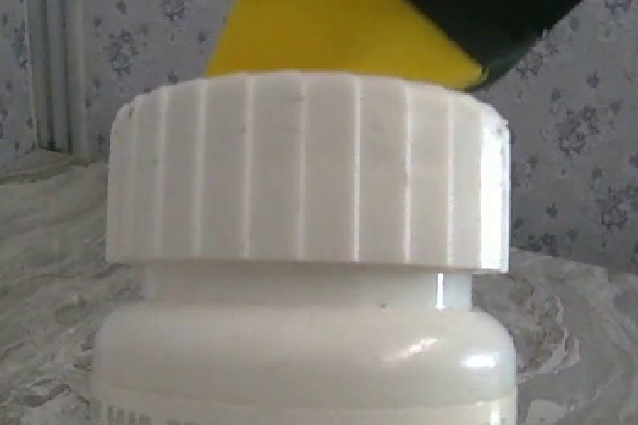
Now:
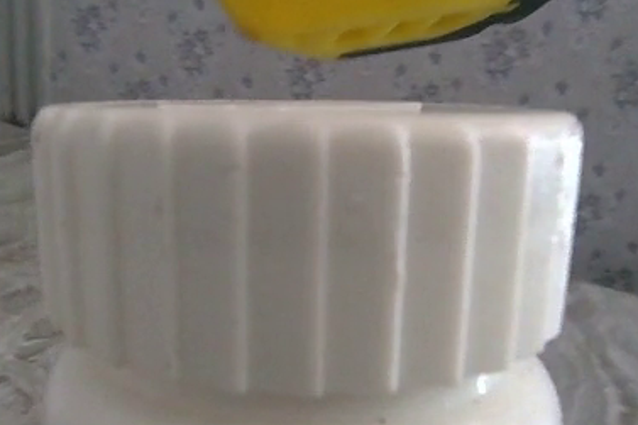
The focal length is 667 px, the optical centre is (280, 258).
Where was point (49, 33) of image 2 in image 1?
[83, 61]
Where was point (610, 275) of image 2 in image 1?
out of view
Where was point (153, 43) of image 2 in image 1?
[184, 64]
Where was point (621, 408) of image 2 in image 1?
out of view
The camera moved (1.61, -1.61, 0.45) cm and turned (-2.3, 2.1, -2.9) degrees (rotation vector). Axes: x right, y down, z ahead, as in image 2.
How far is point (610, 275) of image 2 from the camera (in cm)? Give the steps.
In image 1: out of view, so can't triangulate
Estimated depth ≈ 66.2 cm
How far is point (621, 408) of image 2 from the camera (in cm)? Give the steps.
In image 1: out of view, so can't triangulate
Estimated depth ≈ 44.8 cm
